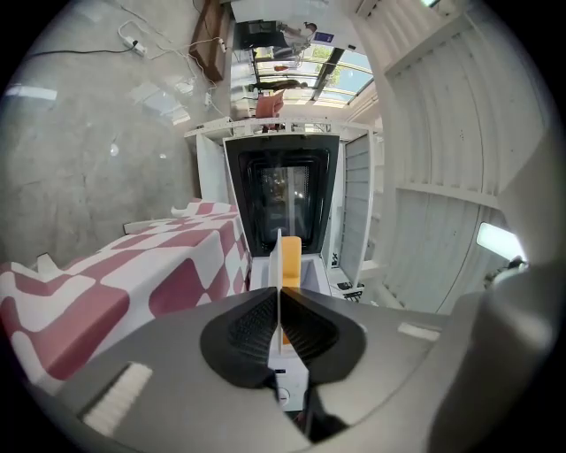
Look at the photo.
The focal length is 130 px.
Operator: Does the point at <226, 255> or the point at <168, 259> sit farther from the camera? Tell me briefly.
Robot: That's the point at <226, 255>.
Operator: How far is the point at <201, 163> from the point at <168, 259>? A rough figure will do. Tell me briefly.
Robot: roughly 130 centimetres
Operator: So how far is the point at <302, 164> from the point at <226, 255>? A rough figure will do. Tell me briefly.
Robot: Roughly 25 centimetres in a straight line.
Operator: What is the depth value of the point at <302, 164>? A rough figure will do. Tell me briefly.
Robot: I'd estimate 27 centimetres.
Operator: Note to self: check how much farther the point at <201, 163> is from the camera than the point at <244, 180>. A rough figure will do. Tell me briefly.
Robot: The point at <201, 163> sits 80 centimetres further back.
